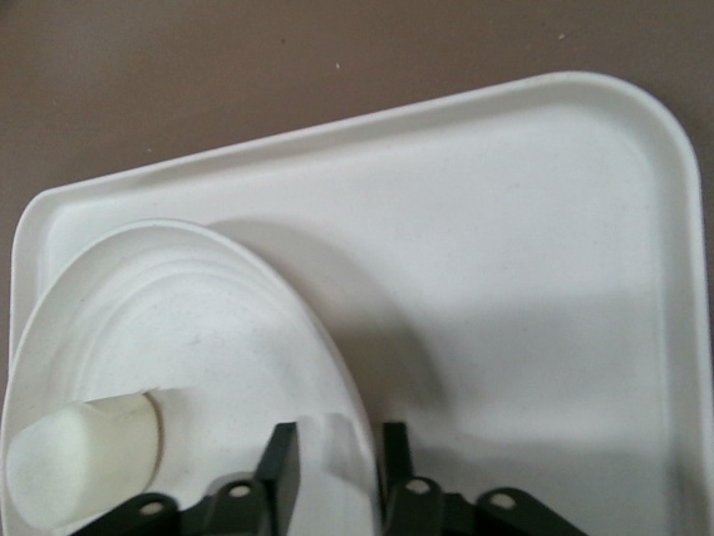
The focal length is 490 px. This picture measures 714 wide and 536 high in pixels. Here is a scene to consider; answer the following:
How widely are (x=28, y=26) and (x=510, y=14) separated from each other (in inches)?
11.32

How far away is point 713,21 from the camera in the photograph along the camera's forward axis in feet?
0.41

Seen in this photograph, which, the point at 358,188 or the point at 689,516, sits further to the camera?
the point at 358,188

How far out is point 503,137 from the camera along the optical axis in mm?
144

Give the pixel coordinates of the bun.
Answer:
(80,452)

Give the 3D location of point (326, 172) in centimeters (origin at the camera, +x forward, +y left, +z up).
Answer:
(17.7, 1.1, 3.4)

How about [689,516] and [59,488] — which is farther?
[59,488]

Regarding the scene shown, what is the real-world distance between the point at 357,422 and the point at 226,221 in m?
0.10

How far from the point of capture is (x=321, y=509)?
0.531ft

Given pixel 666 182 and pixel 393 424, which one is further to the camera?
pixel 393 424

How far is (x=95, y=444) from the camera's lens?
0.578ft

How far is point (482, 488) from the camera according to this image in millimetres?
144

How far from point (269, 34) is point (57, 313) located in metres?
0.15

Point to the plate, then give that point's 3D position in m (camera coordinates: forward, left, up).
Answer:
(193,334), at (0.193, 0.064, -0.026)

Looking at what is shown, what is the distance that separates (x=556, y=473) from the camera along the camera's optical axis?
133mm

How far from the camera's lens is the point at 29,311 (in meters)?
0.27

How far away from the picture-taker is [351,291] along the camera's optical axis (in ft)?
0.55

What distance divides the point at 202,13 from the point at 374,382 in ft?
0.59

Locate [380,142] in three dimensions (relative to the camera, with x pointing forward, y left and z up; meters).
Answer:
(0.166, -0.008, 0.043)
